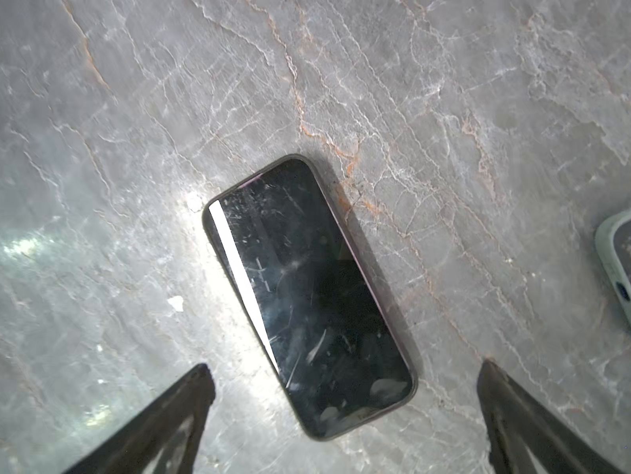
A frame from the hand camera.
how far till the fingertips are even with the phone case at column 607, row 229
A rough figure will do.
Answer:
7 cm.
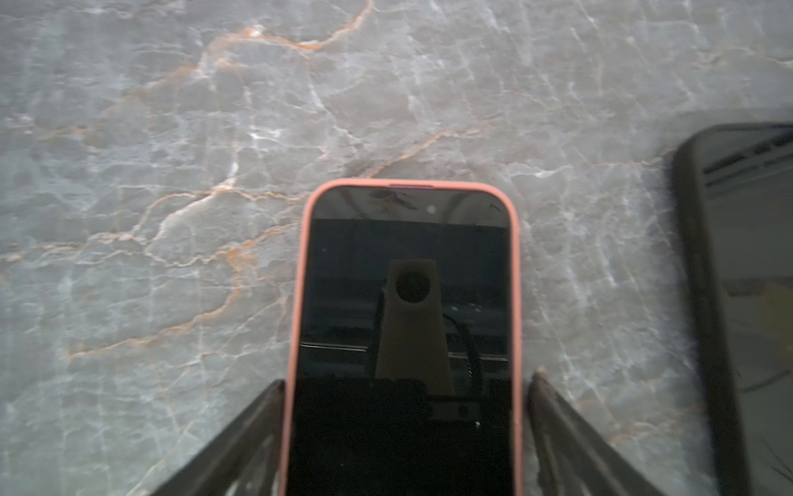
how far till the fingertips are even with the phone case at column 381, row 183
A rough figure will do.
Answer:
4 cm.
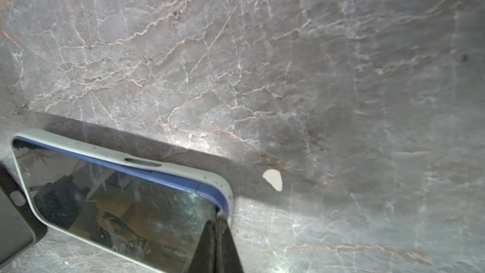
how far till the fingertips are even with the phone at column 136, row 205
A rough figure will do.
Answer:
3 cm.
